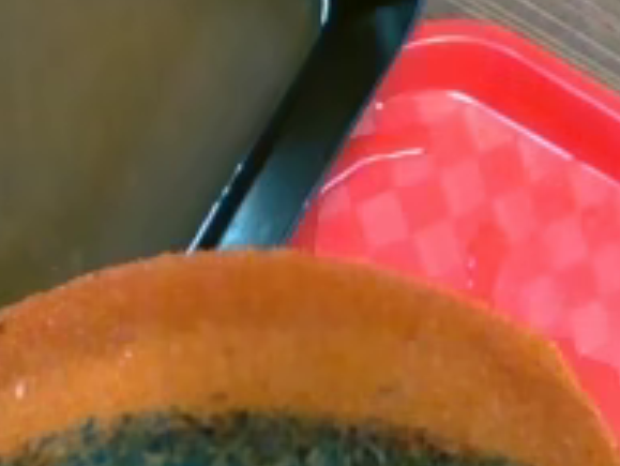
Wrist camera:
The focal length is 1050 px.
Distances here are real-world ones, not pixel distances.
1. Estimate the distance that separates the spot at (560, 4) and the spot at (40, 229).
15.1 centimeters
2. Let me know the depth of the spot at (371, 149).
26.7 centimeters
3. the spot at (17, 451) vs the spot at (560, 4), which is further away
the spot at (560, 4)
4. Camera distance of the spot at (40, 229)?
23.5 centimeters
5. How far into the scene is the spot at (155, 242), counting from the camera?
24.4 centimeters
